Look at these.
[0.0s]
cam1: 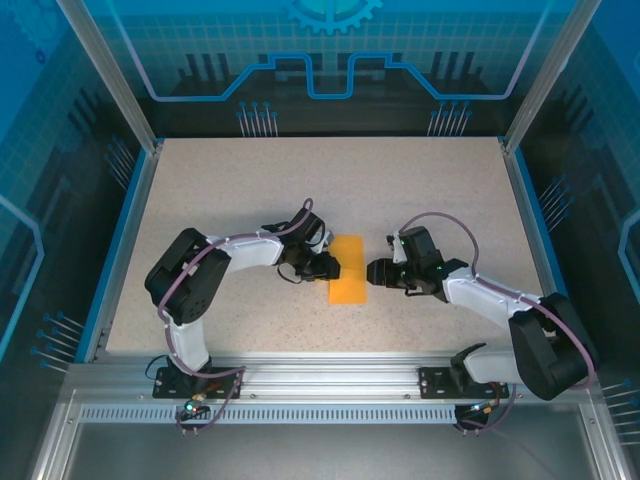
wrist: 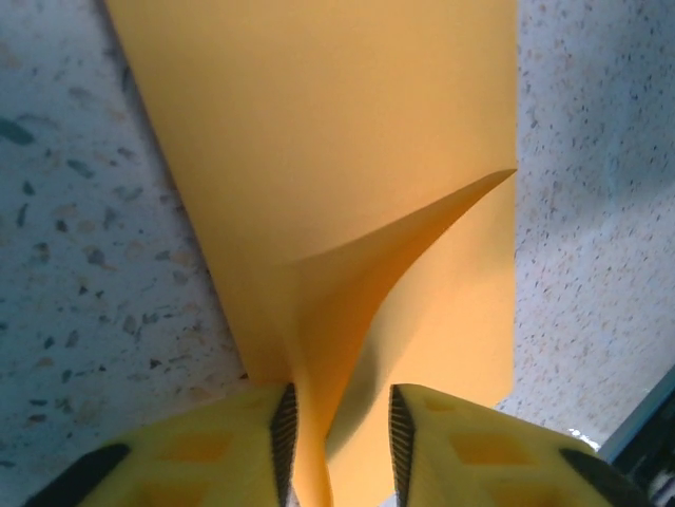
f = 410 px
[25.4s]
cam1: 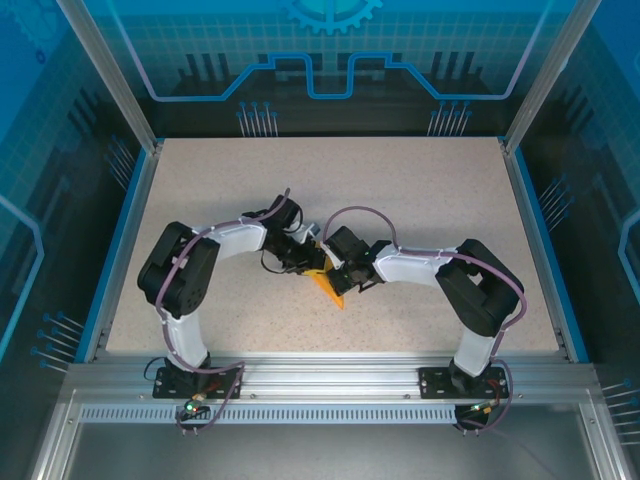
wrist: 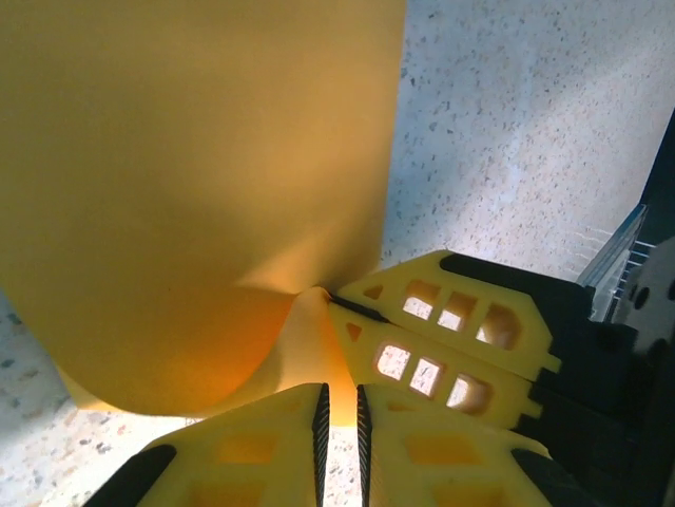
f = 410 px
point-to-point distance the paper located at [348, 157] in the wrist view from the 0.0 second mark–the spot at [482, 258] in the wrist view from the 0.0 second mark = 63 millimeters.
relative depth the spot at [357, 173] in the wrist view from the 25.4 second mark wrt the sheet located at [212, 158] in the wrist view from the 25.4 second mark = 35 millimeters.
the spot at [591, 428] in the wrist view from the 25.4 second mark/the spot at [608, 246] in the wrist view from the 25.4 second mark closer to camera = The spot at [591, 428] in the wrist view from the 25.4 second mark.
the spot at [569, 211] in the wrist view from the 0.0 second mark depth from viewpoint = 154 millimeters.
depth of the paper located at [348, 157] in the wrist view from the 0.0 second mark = 90 millimeters.
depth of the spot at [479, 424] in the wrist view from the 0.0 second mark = 69 millimeters.
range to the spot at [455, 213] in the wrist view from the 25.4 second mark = 177 millimeters.
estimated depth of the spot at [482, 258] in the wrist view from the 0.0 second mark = 130 millimeters.
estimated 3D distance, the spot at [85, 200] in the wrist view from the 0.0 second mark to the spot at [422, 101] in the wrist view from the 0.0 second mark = 74 millimeters.
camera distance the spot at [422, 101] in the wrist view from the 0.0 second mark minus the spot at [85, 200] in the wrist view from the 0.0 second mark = 33 millimeters.
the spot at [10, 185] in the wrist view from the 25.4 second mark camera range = 65 millimeters.
